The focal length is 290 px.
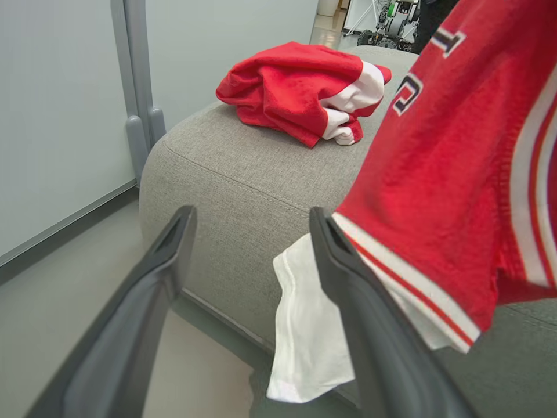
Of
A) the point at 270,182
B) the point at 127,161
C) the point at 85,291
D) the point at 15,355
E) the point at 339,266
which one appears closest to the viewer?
the point at 339,266

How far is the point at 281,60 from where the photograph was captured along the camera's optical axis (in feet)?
1.069

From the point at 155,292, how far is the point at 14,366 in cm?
54.0

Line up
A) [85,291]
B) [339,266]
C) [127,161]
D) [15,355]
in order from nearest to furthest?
[339,266], [15,355], [85,291], [127,161]

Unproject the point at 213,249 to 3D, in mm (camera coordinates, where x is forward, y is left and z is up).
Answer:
(340, 78, -50)

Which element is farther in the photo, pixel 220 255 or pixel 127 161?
pixel 127 161

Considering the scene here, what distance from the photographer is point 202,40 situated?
66.9 centimetres

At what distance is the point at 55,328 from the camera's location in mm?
440

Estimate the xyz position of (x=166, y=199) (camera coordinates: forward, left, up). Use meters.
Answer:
(0.350, 0.142, 0.012)

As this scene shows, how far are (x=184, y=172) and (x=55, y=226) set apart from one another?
383mm

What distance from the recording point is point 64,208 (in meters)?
0.519

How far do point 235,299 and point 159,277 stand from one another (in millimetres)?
314

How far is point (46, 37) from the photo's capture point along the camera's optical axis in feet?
1.213

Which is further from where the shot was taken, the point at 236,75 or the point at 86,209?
the point at 86,209

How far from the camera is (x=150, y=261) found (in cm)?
7.7

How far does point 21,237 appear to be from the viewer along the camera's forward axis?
1.500 feet

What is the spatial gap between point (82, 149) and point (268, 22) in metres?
0.727

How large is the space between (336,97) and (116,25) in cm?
43.4

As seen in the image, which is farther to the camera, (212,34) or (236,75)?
(212,34)

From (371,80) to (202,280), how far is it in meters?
0.327

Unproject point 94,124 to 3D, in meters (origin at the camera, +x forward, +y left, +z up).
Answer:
(0.504, 0.354, 0.164)

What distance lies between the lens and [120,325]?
0.060 meters

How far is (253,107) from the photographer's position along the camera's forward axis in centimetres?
35.5
